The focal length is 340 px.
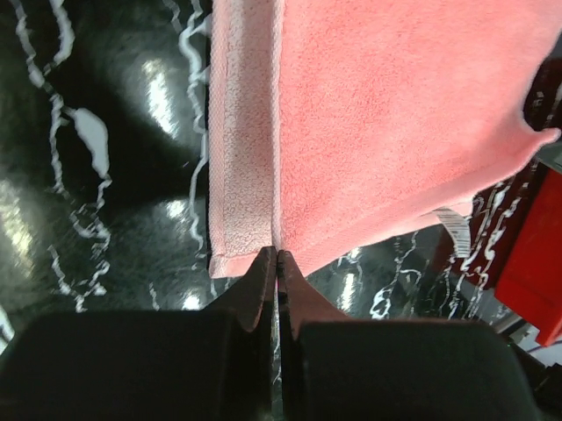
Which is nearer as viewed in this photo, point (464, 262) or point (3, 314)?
point (3, 314)

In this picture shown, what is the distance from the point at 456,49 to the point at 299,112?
11.3cm

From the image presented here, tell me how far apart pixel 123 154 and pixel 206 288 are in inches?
3.48

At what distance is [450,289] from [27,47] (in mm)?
399

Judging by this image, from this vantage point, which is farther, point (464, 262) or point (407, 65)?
point (464, 262)

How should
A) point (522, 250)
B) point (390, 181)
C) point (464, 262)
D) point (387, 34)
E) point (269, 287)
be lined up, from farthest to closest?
point (522, 250) > point (464, 262) > point (390, 181) > point (387, 34) > point (269, 287)

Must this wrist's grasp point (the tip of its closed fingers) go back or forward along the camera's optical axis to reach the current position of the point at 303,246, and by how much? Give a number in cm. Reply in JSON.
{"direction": "forward", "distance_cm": 1.9}

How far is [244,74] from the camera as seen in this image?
0.133 meters

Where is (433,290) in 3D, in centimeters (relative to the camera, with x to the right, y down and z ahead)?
(15.6, 8.0, 35.2)

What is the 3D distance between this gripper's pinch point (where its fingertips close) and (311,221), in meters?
0.029

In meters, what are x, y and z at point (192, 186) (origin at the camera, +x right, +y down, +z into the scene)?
(-0.041, -0.013, 0.158)

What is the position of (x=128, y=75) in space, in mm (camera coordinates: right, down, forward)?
(-56, -51, 124)

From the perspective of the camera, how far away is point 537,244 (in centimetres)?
38.6

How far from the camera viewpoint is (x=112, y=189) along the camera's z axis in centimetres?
14.0

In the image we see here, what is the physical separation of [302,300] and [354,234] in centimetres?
10.5

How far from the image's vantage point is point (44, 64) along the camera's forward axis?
0.111 metres

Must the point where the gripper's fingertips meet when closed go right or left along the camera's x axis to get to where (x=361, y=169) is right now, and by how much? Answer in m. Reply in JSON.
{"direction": "right", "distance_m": 0.043}

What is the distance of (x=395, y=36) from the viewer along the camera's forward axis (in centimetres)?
16.5

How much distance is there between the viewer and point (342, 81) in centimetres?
15.3

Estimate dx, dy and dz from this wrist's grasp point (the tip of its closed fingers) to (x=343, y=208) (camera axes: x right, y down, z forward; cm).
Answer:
(3.4, -2.2, 2.9)

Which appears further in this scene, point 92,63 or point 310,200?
point 310,200

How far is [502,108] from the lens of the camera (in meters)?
0.233

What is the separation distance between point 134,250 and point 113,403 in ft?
0.457

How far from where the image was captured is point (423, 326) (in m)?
0.034

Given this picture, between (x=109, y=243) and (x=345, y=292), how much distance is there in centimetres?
17.8

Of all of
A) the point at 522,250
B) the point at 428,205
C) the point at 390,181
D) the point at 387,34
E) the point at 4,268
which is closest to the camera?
the point at 4,268

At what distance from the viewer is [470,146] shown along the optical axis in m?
0.229
